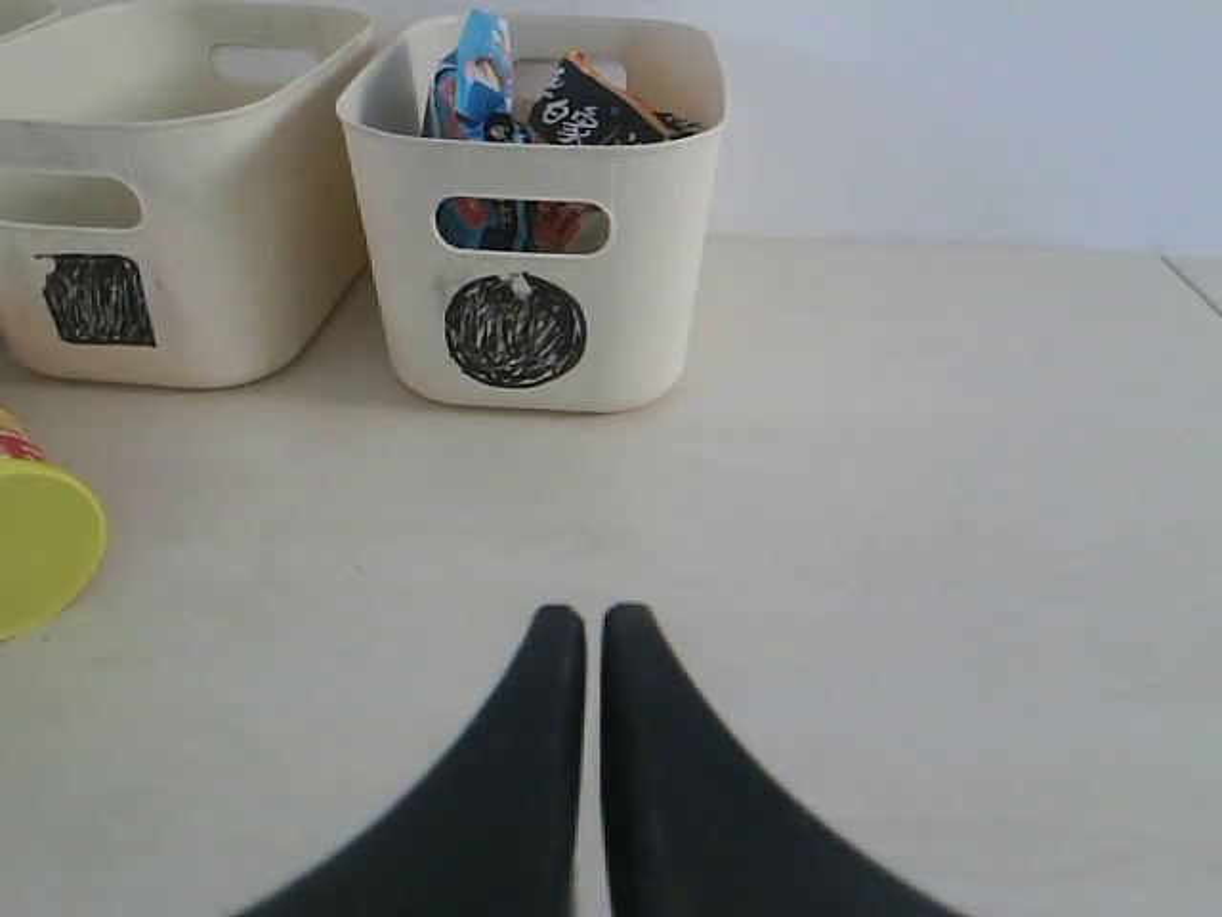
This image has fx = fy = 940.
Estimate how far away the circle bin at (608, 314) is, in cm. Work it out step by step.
True size: about 15.5 cm
Edges: (361, 205), (704, 219)
Size in the image = sqrt((704 - 361)^2 + (219 - 205)^2) = 343 px
Distance = focal length * true size / size in the image = 940 * 15.5 / 343 = 42.5 cm
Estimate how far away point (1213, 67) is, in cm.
57.6
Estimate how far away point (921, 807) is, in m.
0.303
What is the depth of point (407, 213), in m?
0.412
